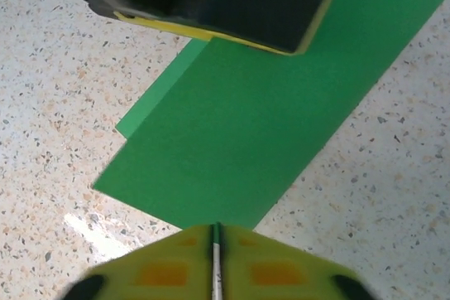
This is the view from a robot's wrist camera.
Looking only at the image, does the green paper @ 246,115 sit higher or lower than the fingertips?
higher
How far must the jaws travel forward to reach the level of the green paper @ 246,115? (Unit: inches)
1.5
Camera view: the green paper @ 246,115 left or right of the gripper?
right
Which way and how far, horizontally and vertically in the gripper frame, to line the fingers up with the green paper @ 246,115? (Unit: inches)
right: 0.4; up: 0.9
